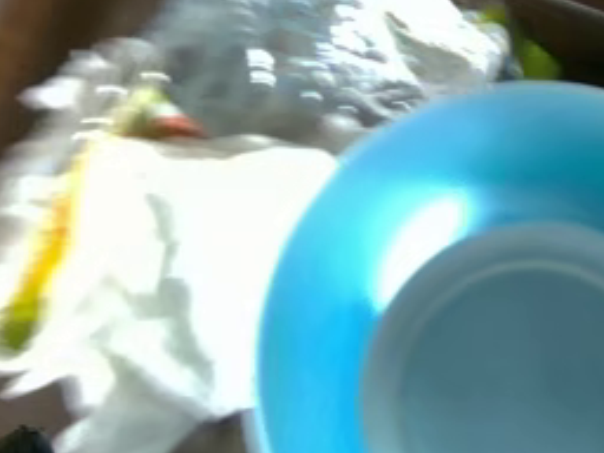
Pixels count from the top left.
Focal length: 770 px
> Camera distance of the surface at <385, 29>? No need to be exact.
around 20 centimeters
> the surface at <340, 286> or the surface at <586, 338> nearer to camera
the surface at <586, 338>
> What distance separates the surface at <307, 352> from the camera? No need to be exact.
around 17 centimeters
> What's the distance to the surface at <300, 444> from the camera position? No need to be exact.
around 17 centimeters
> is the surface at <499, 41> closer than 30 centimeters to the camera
yes
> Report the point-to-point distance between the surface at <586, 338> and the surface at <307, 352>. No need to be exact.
around 7 centimeters
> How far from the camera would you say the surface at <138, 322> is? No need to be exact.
around 19 centimeters
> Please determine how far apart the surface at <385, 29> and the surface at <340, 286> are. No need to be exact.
around 7 centimeters
